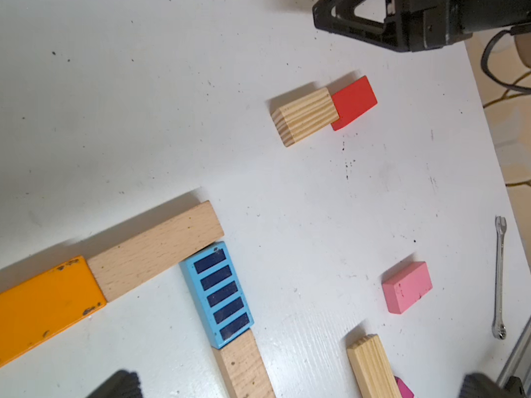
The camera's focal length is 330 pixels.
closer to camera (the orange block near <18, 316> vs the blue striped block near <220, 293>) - The orange block.
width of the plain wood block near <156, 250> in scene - 1.0 inches.
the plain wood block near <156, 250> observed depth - 7.5 inches.
